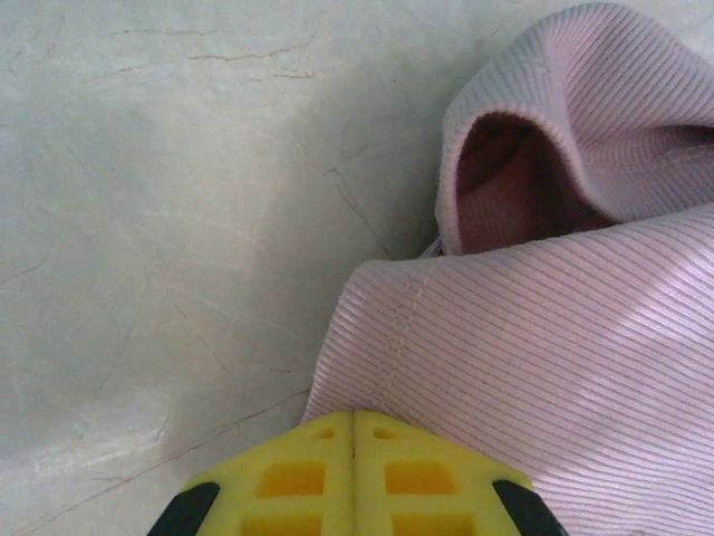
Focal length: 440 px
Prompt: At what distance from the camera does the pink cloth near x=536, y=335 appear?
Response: The depth is 79 mm.

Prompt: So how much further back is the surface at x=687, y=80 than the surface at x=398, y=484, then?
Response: 36 mm more distance.

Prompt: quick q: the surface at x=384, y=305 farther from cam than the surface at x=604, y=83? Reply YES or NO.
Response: NO

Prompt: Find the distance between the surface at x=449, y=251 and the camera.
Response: I'd say 100 mm.

